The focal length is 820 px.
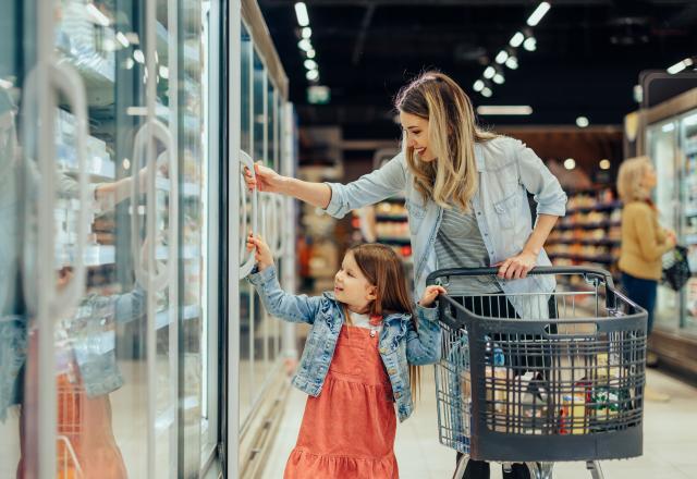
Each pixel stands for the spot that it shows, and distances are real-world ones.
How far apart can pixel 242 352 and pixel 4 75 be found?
107 inches

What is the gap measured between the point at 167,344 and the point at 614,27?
977 centimetres

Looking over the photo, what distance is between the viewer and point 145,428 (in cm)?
197

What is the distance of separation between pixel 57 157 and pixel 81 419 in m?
0.65

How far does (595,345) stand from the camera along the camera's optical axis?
1945 mm

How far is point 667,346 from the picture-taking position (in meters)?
6.71

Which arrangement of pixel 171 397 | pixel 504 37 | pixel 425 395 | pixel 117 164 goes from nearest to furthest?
pixel 117 164, pixel 171 397, pixel 425 395, pixel 504 37

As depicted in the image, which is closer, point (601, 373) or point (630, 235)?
point (601, 373)

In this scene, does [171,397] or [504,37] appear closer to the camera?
[171,397]

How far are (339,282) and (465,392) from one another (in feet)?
1.83

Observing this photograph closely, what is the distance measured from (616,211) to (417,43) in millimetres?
4283

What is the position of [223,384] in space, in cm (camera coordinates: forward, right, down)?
(282, -43, 50)

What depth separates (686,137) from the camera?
7.04 meters

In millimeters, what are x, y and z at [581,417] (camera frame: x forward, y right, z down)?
(1959, 558, 428)

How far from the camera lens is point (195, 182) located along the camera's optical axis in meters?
2.58

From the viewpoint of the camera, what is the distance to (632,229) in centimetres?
568

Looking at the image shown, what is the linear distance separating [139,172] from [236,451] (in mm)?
1076

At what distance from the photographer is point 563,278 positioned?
14.2 meters

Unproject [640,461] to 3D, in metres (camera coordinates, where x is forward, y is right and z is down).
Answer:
(3.94, 1.41, 1.07)

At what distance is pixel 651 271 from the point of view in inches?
224

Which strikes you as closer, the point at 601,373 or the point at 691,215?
the point at 601,373

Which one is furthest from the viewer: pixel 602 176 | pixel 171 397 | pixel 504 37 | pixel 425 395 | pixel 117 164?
pixel 602 176

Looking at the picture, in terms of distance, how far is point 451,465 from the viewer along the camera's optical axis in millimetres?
3836
